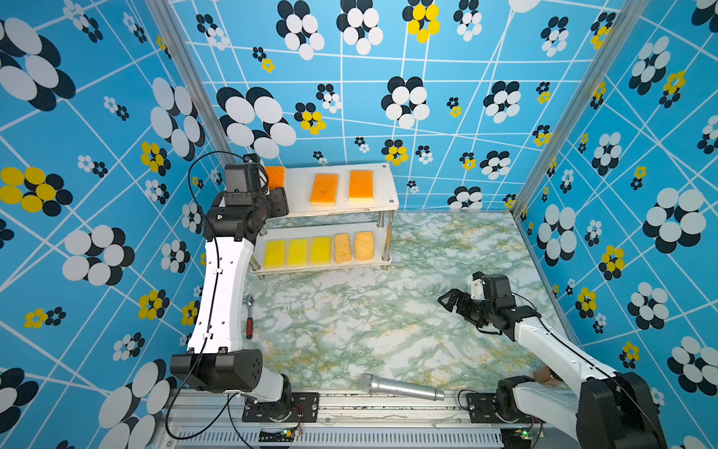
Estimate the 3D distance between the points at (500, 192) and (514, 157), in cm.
16.5
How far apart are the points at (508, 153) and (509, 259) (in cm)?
40.6
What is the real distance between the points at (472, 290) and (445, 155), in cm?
53.8
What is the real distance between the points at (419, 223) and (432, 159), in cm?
26.9
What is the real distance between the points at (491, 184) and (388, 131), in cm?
50.2
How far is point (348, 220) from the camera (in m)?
1.198
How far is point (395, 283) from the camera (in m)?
1.003
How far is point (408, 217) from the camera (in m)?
1.212
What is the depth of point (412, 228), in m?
1.172
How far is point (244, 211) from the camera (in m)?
0.471
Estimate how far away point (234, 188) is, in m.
0.503
